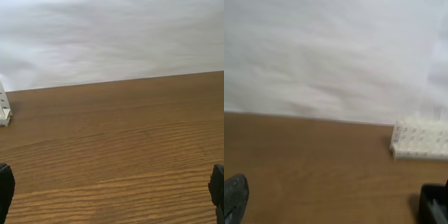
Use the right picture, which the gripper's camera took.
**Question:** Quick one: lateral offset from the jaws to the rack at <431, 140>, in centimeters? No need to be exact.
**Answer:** Right: 20 centimeters

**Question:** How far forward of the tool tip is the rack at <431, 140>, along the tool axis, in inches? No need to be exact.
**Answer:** 13 inches

